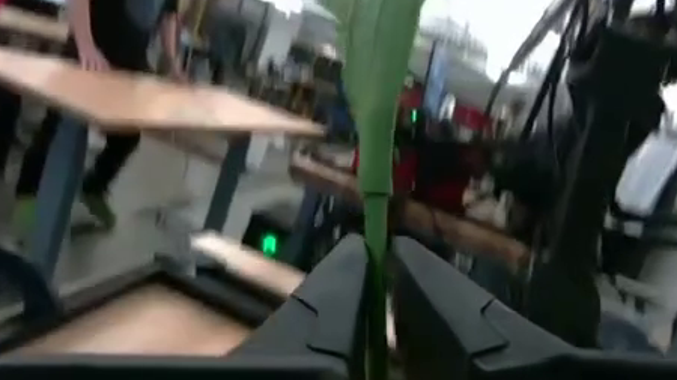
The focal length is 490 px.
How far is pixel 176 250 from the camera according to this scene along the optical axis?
1.856 ft

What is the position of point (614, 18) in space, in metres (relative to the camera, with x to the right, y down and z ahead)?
(0.256, -0.159, 0.444)

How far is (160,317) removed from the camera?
46.2 centimetres

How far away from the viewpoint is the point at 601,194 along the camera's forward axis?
0.43 metres

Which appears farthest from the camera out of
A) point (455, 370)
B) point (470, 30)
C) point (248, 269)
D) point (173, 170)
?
point (470, 30)

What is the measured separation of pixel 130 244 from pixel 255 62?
274.6cm

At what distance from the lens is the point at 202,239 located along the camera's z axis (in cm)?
63.7

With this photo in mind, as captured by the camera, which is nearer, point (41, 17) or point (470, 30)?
point (41, 17)

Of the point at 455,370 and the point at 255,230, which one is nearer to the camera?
the point at 455,370

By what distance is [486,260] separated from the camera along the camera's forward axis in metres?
1.42

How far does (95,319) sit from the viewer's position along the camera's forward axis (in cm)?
42.4

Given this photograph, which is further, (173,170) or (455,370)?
(173,170)

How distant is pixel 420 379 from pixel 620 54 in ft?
1.50

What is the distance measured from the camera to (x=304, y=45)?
4.82 m

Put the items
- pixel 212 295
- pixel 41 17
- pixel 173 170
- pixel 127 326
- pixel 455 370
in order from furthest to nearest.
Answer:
1. pixel 173 170
2. pixel 41 17
3. pixel 212 295
4. pixel 127 326
5. pixel 455 370

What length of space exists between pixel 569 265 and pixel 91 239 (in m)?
2.49

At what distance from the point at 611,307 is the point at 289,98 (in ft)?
12.06

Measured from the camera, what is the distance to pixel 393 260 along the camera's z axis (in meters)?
0.10

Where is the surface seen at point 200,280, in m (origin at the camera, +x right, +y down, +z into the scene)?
(-0.148, 0.097, 0.527)

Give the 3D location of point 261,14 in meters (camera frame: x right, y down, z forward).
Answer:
(-0.760, -1.726, 4.720)

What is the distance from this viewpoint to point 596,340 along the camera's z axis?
0.40 meters

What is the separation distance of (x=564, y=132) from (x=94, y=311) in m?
0.47

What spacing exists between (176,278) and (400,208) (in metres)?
1.05
